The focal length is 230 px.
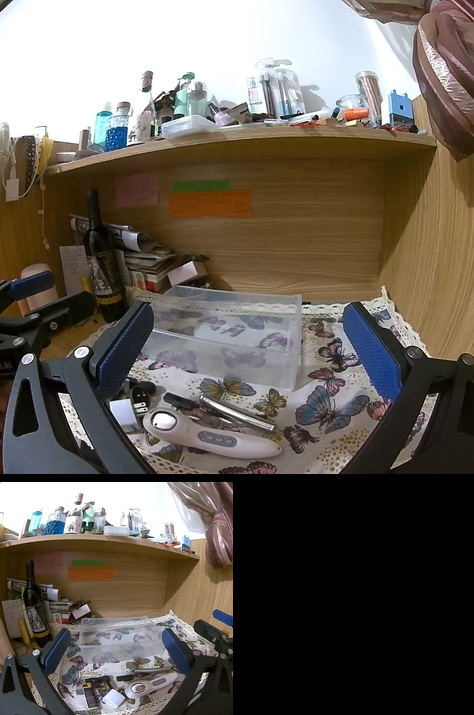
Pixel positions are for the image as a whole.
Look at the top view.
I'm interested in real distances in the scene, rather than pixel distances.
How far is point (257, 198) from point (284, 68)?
0.319m

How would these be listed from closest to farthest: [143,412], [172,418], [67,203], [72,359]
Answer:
[72,359], [172,418], [143,412], [67,203]

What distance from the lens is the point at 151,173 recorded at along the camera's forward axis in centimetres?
54.3

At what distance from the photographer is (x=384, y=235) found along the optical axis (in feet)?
1.436

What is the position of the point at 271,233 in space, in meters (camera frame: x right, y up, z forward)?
(0.079, 0.008, 0.514)

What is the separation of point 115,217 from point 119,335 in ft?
1.982

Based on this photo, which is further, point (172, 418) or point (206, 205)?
point (206, 205)

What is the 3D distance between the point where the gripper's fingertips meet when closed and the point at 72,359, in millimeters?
99

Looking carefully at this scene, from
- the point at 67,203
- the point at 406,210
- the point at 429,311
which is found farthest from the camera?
the point at 67,203

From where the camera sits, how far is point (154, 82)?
51.0cm

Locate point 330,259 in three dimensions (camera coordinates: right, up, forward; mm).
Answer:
(219, -51, 495)

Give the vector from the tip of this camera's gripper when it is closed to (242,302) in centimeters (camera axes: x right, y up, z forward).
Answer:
(0.4, -8.9, 30.4)

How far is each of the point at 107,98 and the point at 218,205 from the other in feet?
1.805

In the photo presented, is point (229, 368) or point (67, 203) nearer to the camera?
point (229, 368)

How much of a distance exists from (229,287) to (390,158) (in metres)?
0.484

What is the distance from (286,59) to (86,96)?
2.269 feet

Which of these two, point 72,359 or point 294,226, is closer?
point 72,359

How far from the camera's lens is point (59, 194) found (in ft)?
1.405

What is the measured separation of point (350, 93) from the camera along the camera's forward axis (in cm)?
42.2

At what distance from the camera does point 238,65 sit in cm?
46.2

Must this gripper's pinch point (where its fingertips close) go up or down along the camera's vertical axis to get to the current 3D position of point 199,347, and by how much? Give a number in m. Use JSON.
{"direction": "down", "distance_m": 0.110}

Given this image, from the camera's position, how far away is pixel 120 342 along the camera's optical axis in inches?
2.94

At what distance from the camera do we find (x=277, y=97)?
41.2 centimetres

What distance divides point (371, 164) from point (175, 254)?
0.516 meters

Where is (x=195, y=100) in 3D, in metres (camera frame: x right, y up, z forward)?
(-0.085, 0.271, 0.382)

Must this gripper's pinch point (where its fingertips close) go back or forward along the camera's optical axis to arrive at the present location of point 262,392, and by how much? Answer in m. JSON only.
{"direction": "forward", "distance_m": 0.123}

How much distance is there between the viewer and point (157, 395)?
0.793 feet
